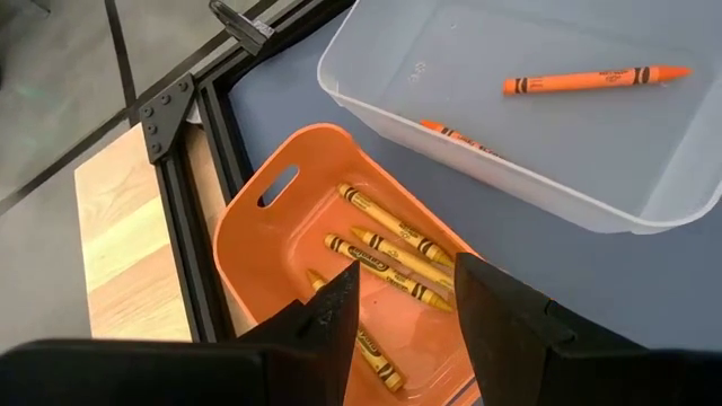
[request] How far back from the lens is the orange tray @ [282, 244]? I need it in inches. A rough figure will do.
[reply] 10 in
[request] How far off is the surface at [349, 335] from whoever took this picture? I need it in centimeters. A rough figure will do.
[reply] 8 cm
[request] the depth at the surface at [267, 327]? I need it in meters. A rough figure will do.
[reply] 0.06 m
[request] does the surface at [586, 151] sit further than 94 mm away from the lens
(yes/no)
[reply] yes
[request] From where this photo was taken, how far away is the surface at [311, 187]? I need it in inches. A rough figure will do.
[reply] 10 in
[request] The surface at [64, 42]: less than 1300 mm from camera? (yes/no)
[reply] no
